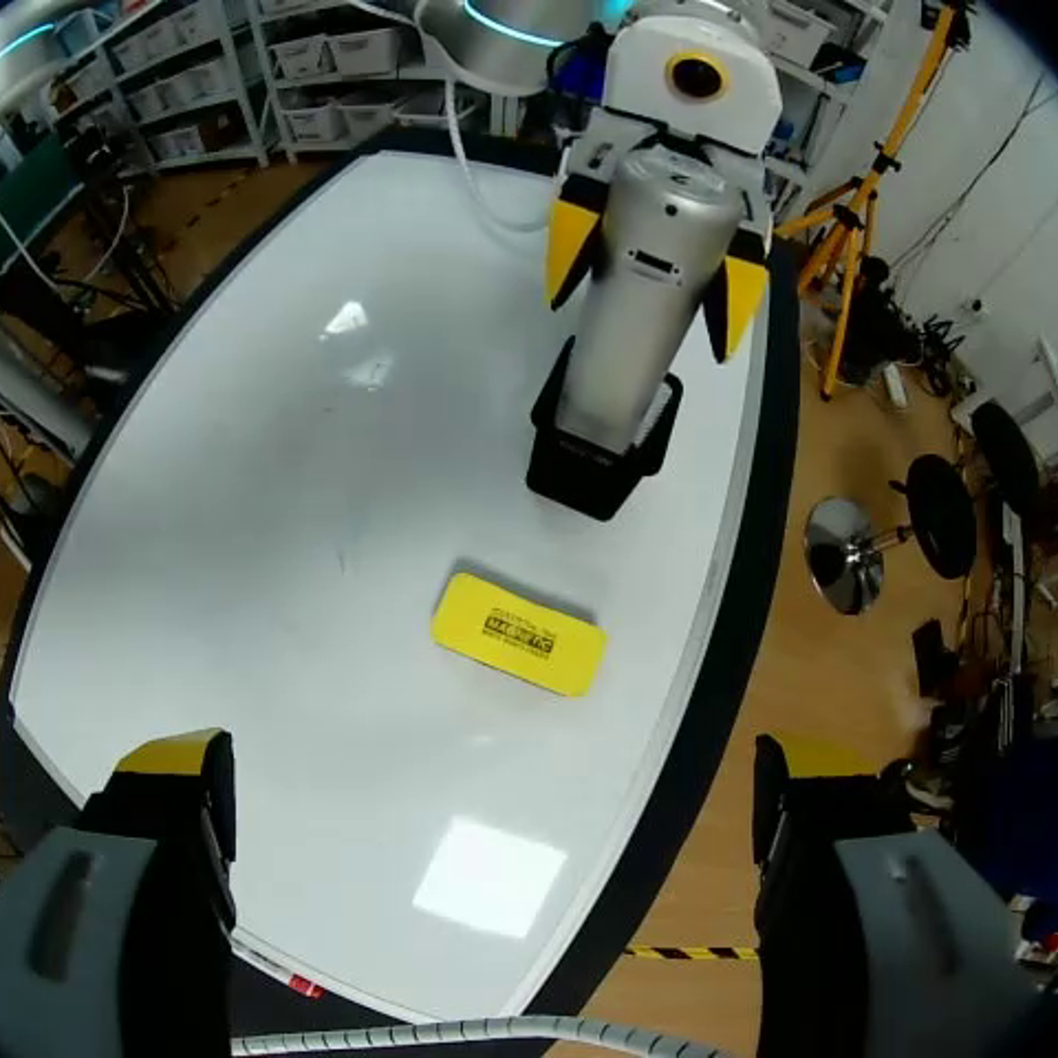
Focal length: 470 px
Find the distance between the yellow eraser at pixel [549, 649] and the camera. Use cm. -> 28.8 cm.
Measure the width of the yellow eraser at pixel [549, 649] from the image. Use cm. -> 4.8 cm.
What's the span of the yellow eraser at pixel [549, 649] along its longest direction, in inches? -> 4.2 in.
